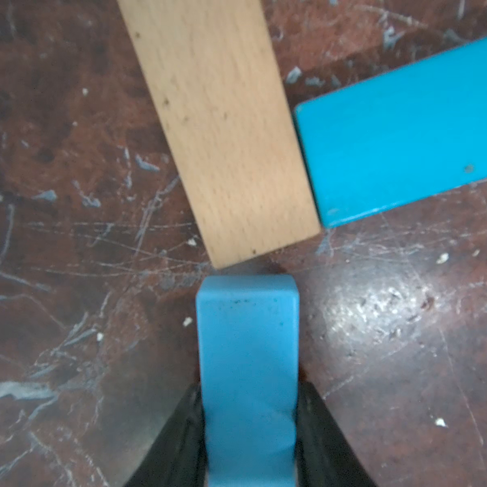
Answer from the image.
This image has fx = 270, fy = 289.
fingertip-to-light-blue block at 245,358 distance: 2.5cm
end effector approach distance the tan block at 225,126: 0.8cm
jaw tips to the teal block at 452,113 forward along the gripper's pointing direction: 0.8cm
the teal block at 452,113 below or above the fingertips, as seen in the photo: Above
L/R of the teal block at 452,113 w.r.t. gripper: Right
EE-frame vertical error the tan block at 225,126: 8.2cm up
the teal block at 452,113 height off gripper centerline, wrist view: 8.4cm up
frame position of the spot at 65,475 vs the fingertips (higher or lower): Lower
